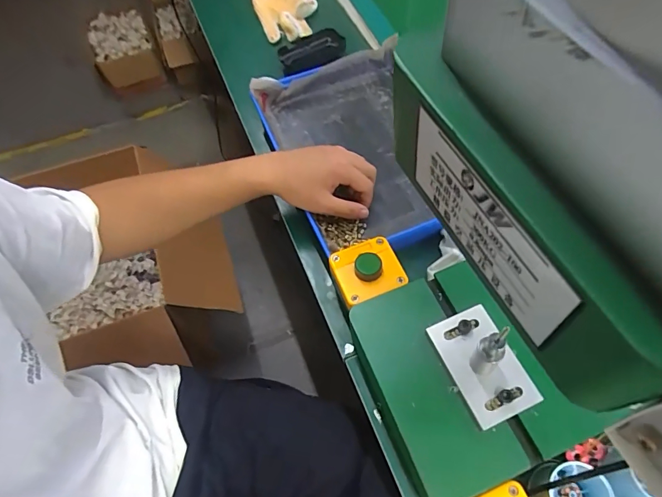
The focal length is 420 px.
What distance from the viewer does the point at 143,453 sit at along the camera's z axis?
0.451 meters

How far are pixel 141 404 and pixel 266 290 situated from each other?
2.669 feet

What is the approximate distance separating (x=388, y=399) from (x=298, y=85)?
1.583 feet

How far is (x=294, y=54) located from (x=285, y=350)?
0.830 meters

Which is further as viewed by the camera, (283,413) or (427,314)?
(283,413)

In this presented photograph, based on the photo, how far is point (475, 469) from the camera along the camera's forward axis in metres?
0.315

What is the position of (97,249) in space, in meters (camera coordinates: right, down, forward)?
(-0.252, 0.004, 0.480)

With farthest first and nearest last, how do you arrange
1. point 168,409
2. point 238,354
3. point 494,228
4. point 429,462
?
point 238,354 > point 168,409 > point 429,462 > point 494,228

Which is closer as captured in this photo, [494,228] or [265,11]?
[494,228]

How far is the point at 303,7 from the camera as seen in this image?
77.8cm

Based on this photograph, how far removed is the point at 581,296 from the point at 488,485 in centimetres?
29.0

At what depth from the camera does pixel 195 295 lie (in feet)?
3.418

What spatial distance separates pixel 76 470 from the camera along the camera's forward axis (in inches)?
14.02

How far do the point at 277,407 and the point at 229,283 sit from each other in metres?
0.525

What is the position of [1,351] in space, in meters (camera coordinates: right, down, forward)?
(-0.217, 0.070, 0.291)

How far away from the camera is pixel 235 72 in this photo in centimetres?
97.9

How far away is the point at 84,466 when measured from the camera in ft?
1.215

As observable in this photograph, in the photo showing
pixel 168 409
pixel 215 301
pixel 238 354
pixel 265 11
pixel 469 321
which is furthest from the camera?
pixel 238 354

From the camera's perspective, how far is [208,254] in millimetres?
1030

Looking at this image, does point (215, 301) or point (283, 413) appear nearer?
point (283, 413)

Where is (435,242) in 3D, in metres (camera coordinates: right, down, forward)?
(0.130, -0.006, 0.505)

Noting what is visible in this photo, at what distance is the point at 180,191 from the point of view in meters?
0.503

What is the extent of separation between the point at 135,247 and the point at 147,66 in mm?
1648
